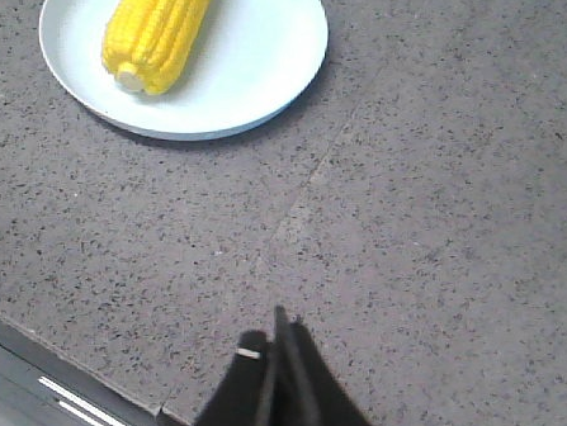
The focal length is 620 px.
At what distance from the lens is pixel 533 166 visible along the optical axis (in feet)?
1.301

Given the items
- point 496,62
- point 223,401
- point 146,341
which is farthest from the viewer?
point 496,62

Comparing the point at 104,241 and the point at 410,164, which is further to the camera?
the point at 410,164

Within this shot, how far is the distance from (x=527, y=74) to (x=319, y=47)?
0.150m

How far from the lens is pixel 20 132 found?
36.9 centimetres

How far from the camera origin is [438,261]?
1.159 feet

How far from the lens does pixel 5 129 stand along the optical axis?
1.210 ft

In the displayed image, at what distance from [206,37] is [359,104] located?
0.114 metres

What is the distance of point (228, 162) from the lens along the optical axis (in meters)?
0.373

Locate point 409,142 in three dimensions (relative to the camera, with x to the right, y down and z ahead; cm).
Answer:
(7.9, -4.4, 39.6)

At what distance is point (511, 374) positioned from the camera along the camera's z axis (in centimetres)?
32.4

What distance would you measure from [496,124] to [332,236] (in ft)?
0.470

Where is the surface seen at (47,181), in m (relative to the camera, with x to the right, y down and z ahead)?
(-0.134, -0.018, 0.353)

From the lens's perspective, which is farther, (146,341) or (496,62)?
(496,62)

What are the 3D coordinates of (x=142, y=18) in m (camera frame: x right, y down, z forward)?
(-0.082, -0.113, 0.360)

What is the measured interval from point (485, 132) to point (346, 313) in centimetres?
16.2

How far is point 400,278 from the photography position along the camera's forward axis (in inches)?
13.61

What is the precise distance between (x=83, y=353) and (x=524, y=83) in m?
0.333

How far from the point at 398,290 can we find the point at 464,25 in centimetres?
22.5

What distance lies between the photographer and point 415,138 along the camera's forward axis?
39.9 cm

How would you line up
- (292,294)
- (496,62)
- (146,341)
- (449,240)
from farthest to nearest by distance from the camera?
(496,62) → (449,240) → (292,294) → (146,341)

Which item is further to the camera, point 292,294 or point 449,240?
point 449,240

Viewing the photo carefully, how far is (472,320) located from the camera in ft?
1.106
